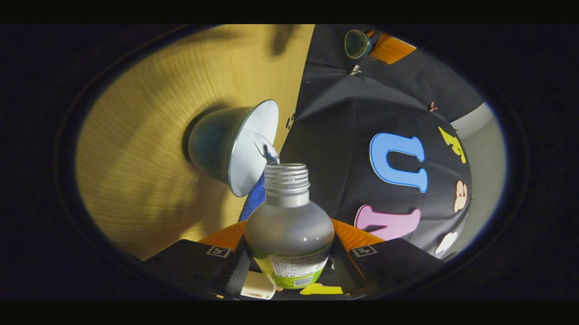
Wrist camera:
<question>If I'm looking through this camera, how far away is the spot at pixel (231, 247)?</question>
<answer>About 0.086m.</answer>
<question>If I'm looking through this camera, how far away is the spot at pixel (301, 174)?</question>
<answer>About 0.094m.</answer>
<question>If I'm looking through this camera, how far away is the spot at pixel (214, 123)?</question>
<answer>About 0.080m.</answer>
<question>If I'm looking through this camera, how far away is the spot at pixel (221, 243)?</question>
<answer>About 0.089m.</answer>
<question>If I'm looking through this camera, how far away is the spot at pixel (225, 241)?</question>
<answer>About 0.092m.</answer>
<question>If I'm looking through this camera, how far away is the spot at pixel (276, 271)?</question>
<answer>About 0.092m.</answer>
